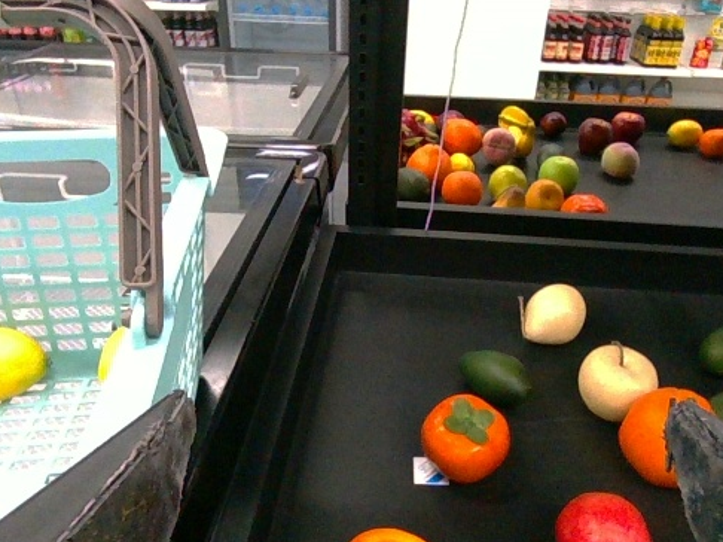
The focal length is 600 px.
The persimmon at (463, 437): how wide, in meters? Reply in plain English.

Edge to edge, the persimmon at (463, 437) spans 0.082 meters.

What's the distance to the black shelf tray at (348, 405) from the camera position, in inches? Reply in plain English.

From the viewpoint of this photo, the black shelf tray at (348, 405) is 27.2 inches away.

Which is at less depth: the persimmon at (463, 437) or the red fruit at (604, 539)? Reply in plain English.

Of the persimmon at (463, 437) and the red fruit at (604, 539), the lower depth value goes to the red fruit.

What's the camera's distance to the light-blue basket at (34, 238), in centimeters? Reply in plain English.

Seen from the camera, the light-blue basket at (34, 238) lies at a depth of 45.1 centimeters.

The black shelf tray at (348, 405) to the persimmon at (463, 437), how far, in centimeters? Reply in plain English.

A straight line from the black shelf tray at (348, 405) to the persimmon at (463, 437) would be 16.4 centimeters long.

